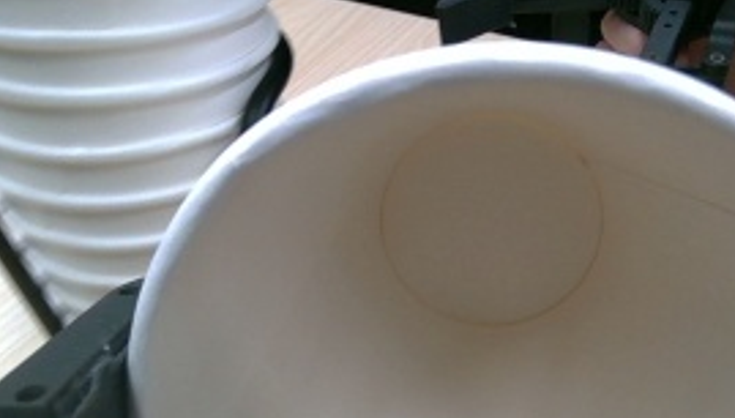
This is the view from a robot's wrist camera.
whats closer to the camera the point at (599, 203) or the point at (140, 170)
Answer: Pretty sure it's the point at (599, 203).
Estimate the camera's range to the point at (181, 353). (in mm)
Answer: The camera is 73 mm from the point at (181, 353).
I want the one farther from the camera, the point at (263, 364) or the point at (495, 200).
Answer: Farther: the point at (495, 200)
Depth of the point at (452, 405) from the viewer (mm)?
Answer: Its depth is about 109 mm.
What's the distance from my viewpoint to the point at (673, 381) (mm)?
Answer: Close to 85 mm.
